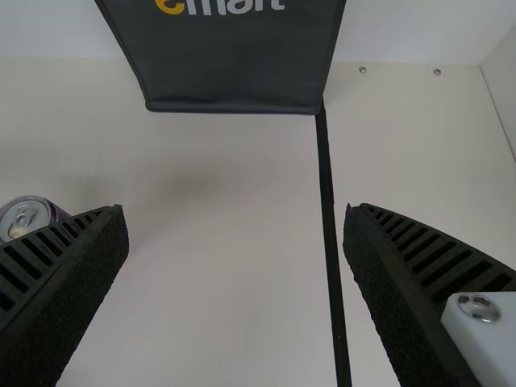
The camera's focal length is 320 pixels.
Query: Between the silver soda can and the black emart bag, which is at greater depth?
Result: The black emart bag.
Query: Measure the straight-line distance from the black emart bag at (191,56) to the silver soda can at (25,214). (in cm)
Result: 28.7 cm.
